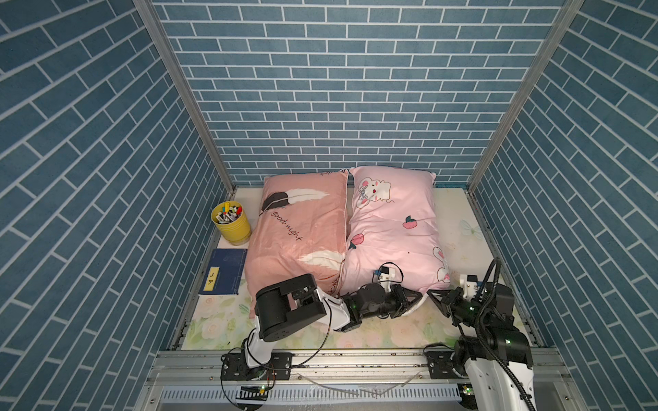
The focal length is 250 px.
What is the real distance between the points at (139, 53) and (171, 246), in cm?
57.1
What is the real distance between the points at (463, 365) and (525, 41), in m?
0.99
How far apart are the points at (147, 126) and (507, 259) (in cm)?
134.1
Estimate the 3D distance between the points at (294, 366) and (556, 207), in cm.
94.2
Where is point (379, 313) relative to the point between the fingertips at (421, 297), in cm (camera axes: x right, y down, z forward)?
-13.8, 3.0, -5.3
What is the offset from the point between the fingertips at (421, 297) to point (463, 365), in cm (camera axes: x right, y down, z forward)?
8.0, 14.9, -10.2
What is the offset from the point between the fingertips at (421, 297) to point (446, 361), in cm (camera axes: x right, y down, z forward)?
6.6, 18.5, -2.3
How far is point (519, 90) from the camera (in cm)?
90.2
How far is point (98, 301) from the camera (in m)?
0.58
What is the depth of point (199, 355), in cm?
77.9
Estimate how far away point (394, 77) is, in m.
0.87
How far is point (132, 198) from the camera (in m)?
0.68
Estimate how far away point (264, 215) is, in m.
1.04
